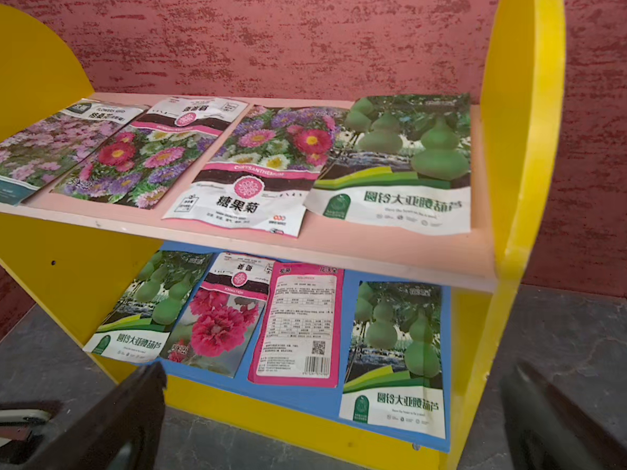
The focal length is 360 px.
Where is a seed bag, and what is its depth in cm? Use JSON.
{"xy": [394, 179], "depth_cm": 27.6}
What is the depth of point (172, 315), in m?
0.514
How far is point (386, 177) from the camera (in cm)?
27.8
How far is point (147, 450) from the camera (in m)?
0.088
